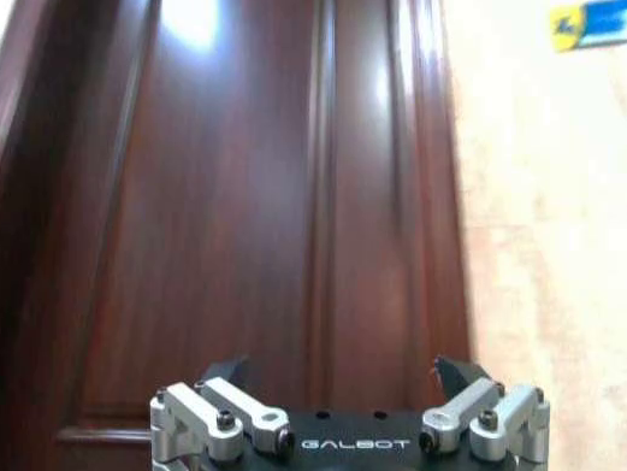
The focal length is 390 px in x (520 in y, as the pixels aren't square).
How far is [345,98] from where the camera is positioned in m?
0.53

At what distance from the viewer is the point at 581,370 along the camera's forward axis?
38.8cm

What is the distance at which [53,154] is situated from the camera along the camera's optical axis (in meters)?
0.49

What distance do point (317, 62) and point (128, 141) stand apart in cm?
26.5

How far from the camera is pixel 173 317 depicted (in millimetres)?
413

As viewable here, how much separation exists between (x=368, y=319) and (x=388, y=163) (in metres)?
0.16

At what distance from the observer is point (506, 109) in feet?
1.60

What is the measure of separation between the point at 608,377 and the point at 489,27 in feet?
1.18

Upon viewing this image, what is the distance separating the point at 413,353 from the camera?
1.426ft

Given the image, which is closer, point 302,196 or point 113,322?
point 113,322

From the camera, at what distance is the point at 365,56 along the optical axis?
56.4 cm

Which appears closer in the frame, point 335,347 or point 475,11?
point 335,347

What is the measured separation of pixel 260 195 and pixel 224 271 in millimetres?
80

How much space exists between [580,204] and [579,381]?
0.495 feet

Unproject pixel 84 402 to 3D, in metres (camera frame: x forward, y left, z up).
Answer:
(0.377, 0.220, -0.121)

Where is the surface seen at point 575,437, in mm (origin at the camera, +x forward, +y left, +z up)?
(372, -256, -148)

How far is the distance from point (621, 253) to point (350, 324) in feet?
0.98

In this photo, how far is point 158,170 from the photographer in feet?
1.48

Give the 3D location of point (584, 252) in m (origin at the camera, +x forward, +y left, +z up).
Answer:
(0.420, -0.298, -0.014)

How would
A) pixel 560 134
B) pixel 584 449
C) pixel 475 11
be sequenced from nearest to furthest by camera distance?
pixel 584 449
pixel 560 134
pixel 475 11

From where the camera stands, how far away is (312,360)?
43.2 cm

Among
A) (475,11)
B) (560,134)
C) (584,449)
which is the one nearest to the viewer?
(584,449)

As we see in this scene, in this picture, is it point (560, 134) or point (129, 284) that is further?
point (560, 134)
